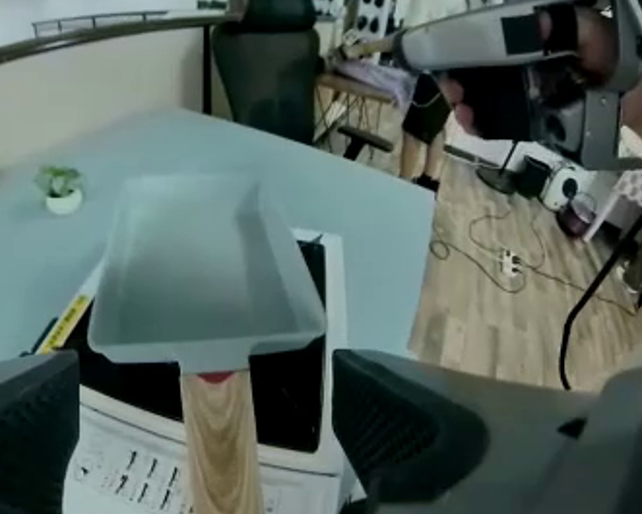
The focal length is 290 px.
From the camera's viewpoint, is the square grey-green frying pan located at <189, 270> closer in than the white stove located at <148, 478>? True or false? False.
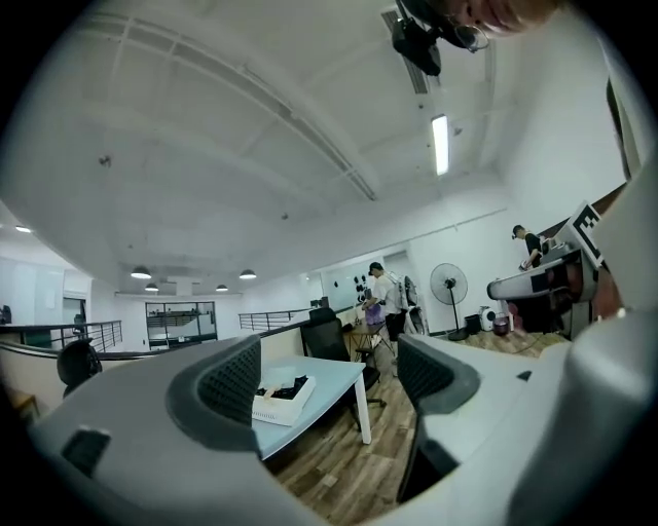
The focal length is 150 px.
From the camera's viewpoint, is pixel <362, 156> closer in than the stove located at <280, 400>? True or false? False.
